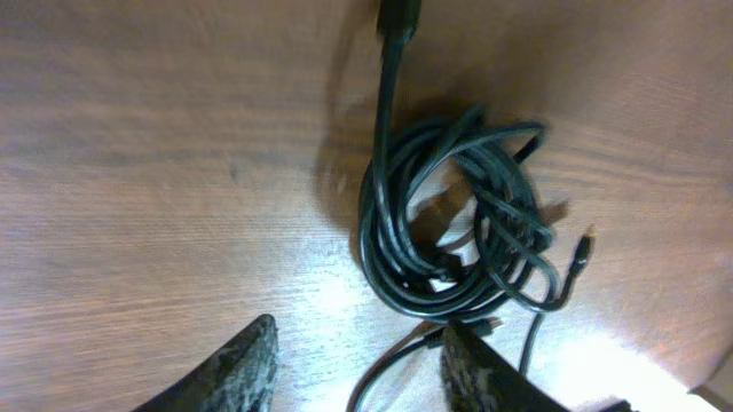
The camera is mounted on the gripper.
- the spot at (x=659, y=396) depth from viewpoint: 58.7 cm
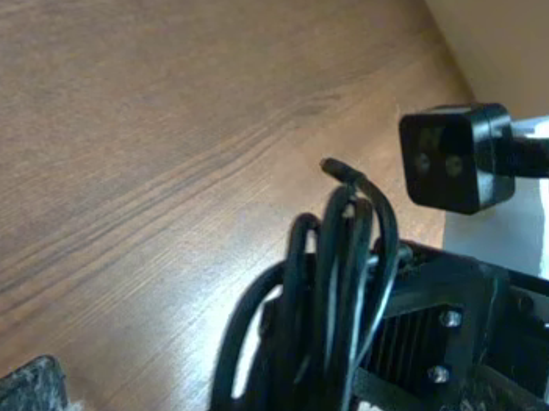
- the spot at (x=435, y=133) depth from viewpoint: 21.2 cm
